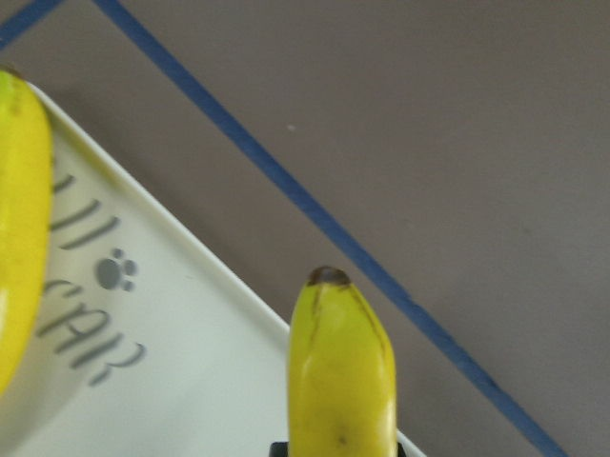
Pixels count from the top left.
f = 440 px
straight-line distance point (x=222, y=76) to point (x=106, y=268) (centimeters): 11.4
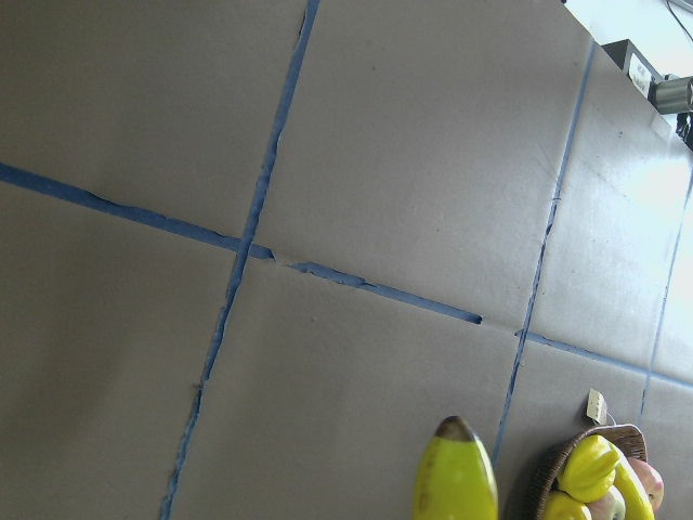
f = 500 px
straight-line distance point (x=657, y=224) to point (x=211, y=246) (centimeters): 77.2
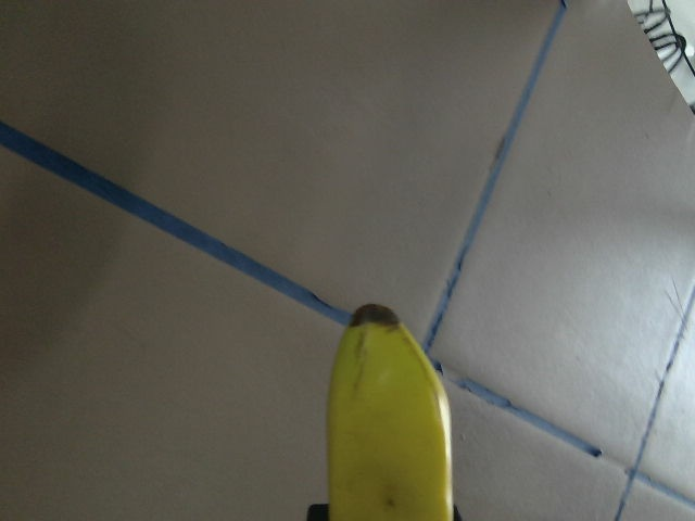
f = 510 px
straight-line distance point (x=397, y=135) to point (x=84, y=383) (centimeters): 25.4
